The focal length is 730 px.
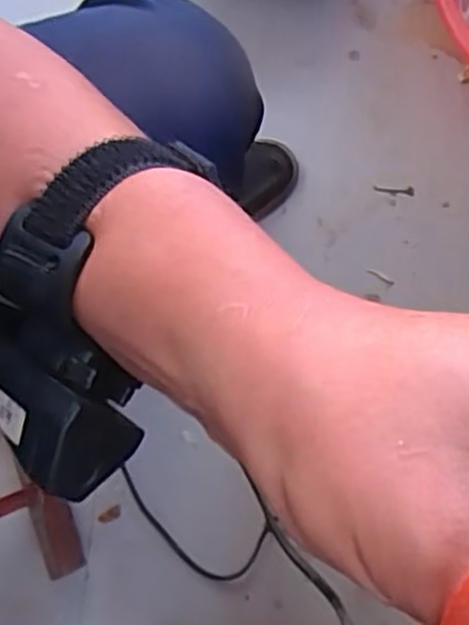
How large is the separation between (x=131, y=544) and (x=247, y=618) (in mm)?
140

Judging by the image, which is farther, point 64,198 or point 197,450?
point 197,450

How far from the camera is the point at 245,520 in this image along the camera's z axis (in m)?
0.802

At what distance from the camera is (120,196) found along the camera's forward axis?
0.227 metres

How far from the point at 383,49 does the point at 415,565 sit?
788mm

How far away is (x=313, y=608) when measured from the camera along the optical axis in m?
0.784

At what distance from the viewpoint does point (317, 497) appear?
16.5 centimetres

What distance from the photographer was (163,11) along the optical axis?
1.206 feet

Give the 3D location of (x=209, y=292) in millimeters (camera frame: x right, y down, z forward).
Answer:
(-6, -6, 199)

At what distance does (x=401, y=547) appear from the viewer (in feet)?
0.500

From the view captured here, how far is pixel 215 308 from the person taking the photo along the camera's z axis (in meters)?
0.196

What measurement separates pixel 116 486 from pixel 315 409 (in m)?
0.677

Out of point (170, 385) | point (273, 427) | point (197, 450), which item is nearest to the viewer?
point (273, 427)

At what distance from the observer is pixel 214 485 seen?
31.78 inches

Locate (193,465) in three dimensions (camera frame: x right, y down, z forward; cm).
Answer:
(-4.0, 15.7, 80.8)

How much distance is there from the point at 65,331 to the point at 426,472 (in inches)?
5.36

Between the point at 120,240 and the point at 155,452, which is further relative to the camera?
the point at 155,452

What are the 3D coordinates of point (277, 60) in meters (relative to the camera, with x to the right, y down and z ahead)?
(0.052, -0.308, 0.858)

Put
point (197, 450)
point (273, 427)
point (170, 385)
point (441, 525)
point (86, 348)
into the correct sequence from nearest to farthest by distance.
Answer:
point (441, 525) → point (273, 427) → point (170, 385) → point (86, 348) → point (197, 450)

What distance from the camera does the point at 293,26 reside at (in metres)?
0.849

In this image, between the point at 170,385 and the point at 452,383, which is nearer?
the point at 452,383

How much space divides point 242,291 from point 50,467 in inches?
3.66
